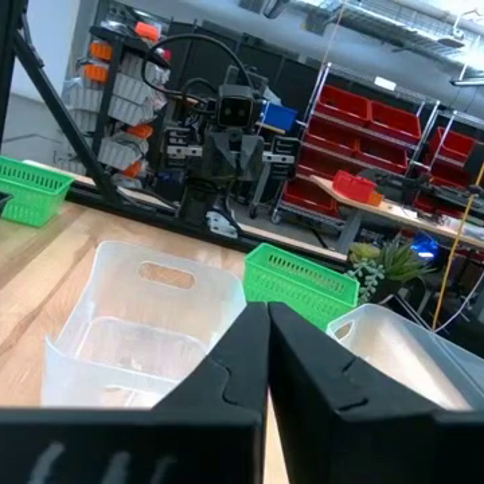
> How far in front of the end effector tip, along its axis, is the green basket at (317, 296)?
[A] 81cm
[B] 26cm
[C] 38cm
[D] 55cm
C
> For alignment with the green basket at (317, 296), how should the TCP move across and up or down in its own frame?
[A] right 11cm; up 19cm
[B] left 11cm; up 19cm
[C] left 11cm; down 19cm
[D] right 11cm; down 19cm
D
